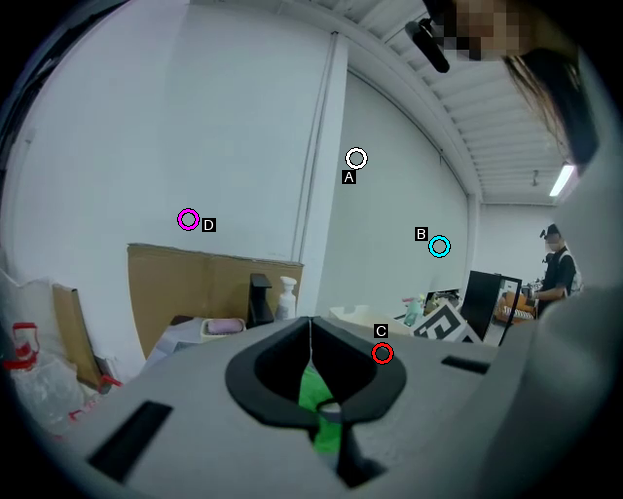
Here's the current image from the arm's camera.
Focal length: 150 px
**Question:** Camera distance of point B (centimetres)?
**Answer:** 154.0 cm.

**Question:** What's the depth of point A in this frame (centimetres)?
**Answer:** 85.1 cm.

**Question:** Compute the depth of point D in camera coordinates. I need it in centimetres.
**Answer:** 38.2 cm.

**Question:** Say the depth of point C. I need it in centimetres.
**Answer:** 5.7 cm.

